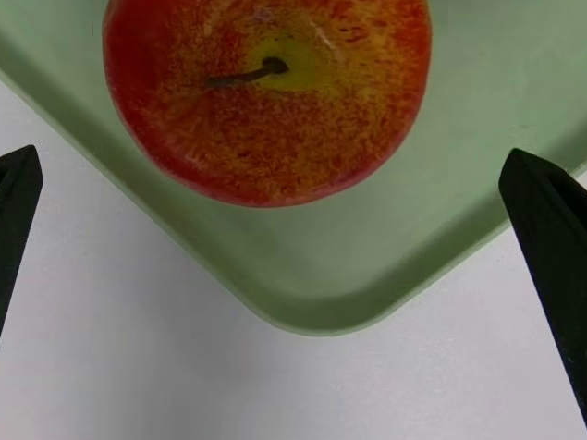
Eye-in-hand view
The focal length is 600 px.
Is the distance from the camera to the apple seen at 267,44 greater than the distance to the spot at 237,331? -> no
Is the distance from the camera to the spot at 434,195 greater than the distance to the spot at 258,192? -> yes
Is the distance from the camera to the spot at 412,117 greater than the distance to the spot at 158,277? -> no
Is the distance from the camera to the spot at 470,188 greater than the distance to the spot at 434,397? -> no
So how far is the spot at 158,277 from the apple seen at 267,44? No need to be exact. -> roughly 12 centimetres
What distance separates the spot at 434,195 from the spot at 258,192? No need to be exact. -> roughly 9 centimetres
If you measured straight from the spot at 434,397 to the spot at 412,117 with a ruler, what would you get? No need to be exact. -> roughly 15 centimetres
